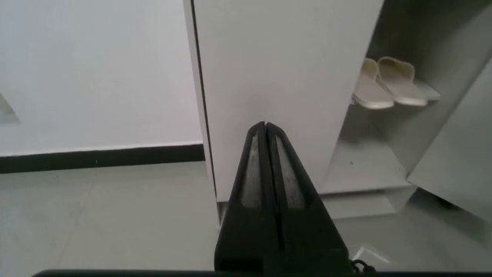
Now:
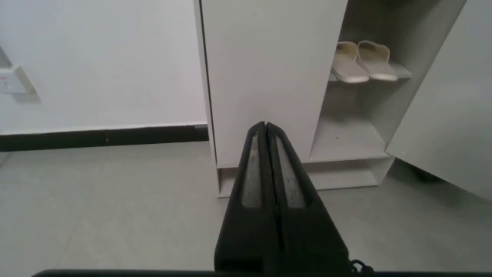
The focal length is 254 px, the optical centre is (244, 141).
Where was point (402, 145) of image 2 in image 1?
[427, 175]
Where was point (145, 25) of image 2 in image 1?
[134, 38]
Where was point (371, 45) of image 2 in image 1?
[393, 61]
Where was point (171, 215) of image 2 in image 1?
[164, 251]
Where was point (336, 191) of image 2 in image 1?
[349, 220]
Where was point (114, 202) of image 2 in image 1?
[101, 235]
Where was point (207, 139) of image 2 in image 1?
[205, 160]
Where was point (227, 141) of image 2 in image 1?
[227, 175]
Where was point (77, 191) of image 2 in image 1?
[61, 222]
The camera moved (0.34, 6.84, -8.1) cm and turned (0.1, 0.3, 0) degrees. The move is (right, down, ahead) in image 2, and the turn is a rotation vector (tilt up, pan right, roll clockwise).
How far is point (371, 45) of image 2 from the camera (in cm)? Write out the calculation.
Same point in image 1: (393, 61)
Lens distortion: small
With the camera's turn undone = (393, 61) rotated by (-0.1, -0.3, 0) degrees = (391, 62)
Shift in x = 391 - 371 = 20 px
Pixels from centre = 391 - 244 = 147 px
Depth = (focal length * move right - pixels from centre * move ahead) / shift = (254 * 0.34 - 147 * (-8.1)) / 20 = (86.36 - (-1190.7)) / 20 = 1277.06 / 20 = 63.9 cm
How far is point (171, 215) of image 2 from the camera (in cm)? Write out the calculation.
Same point in image 1: (164, 251)
Lens distortion: small
With the camera's turn undone = (164, 251) rotated by (-0.1, -0.3, 0) degrees = (162, 252)
Shift in y = 252 - 215 = 37 px
Pixels from centre = 252 - 141 = 111 px
Depth = (focal length * move down - pixels from centre * move ahead) / shift = (254 * 6.84 - 111 * (-8.1)) / 37 = (1737.36 - (-899.1)) / 37 = 2636.46 / 37 = 71.3 cm
